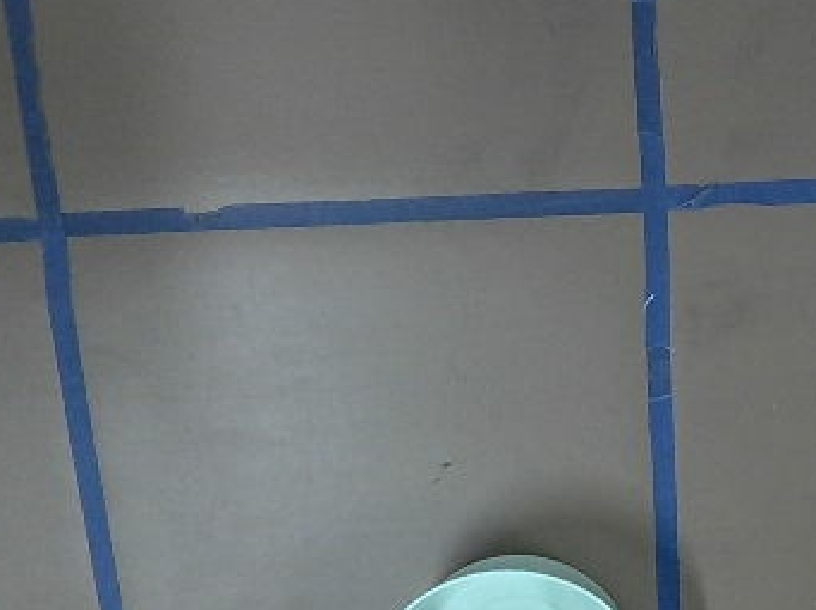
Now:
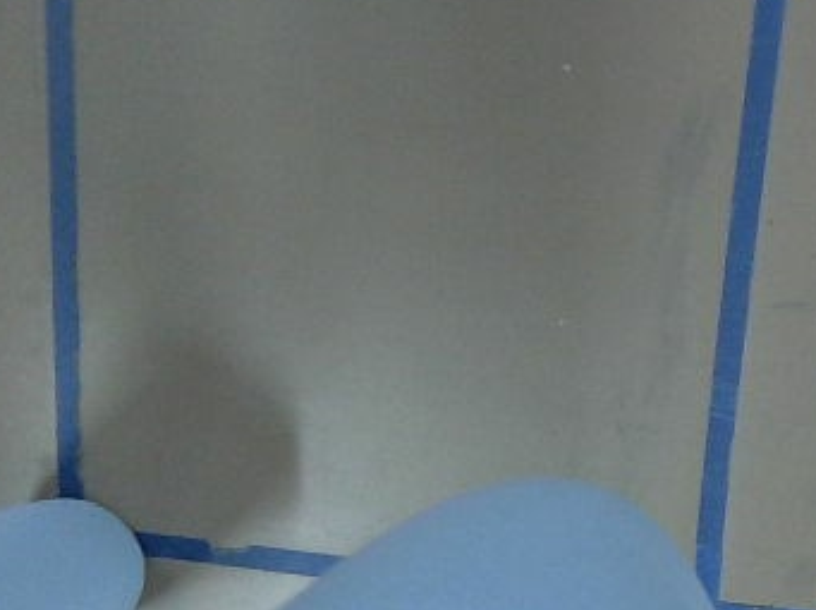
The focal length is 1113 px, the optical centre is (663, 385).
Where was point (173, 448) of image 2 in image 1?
[136, 120]
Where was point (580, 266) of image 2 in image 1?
out of view
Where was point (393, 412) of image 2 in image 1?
[339, 47]
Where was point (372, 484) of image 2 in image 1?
[330, 123]
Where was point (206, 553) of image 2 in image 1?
[183, 222]
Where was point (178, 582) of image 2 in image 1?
[160, 256]
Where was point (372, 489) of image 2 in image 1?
[330, 128]
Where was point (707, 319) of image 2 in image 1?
out of view
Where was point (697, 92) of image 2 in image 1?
out of view
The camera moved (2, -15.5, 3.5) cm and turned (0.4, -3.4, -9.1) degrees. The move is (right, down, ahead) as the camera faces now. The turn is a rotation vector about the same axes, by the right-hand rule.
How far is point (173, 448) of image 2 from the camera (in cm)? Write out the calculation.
In image 1: (136, 120)
Lens distortion: small
With the camera's turn undone = (136, 120) rotated by (-0.4, 3.4, 9.1) degrees = (261, 62)
Disparity in y = 62 - 448 = -386 px
Pixels from centre = 62 - 385 = -323 px
Depth = (focal length × move down - pixels from centre × move ahead) / disparity = (1113 × (-15.5) - (-323) × 3.5) / (-386) = (-17251.5 - (-1130.5)) / (-386) = -16121 / (-386) = 41.8 cm
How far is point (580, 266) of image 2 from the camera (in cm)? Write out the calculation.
In image 1: out of view, so can't triangulate
Estimated depth ≈ 38.8 cm
